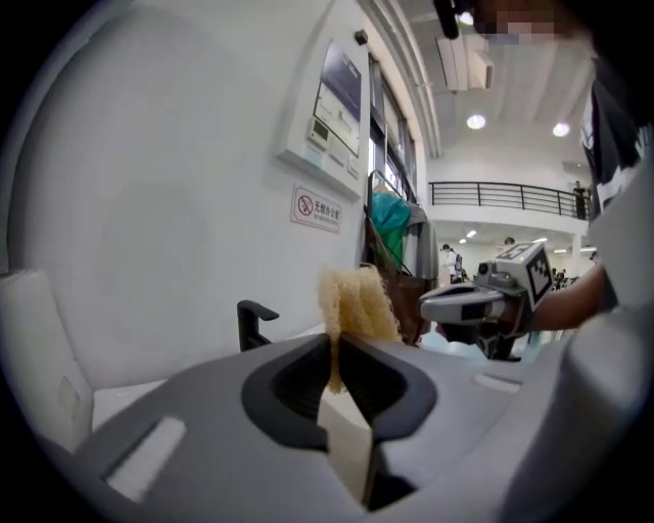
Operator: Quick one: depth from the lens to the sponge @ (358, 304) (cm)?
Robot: 11.2 centimetres
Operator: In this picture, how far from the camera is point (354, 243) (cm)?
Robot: 72.3 centimetres
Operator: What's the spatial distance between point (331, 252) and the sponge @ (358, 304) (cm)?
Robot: 50.5 centimetres
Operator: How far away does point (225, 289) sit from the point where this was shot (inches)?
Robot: 12.3 inches
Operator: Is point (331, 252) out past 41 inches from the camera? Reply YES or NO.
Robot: NO
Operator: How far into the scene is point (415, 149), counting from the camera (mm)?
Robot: 3120 millimetres
